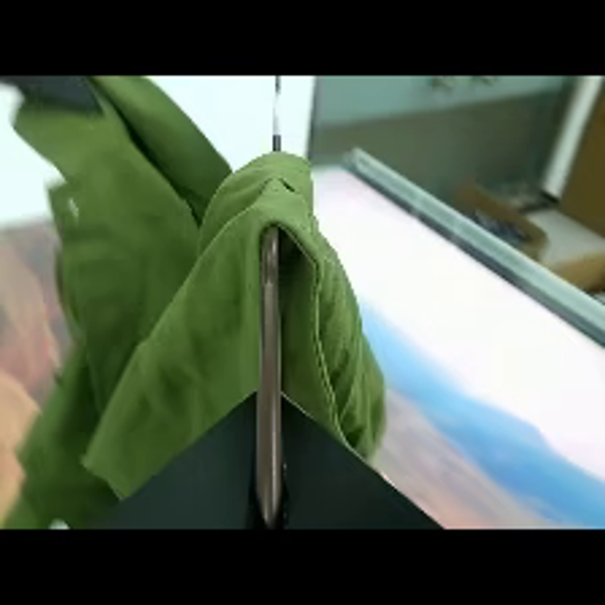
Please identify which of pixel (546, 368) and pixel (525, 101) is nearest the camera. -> Pixel (546, 368).
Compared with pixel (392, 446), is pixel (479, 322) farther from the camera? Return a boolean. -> True
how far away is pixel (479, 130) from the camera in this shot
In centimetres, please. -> 235.8 centimeters.
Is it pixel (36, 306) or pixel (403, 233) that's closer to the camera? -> Pixel (36, 306).
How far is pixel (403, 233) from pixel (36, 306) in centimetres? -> 65.5 centimeters.
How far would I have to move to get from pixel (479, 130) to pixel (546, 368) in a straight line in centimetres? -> 174.6 centimeters.
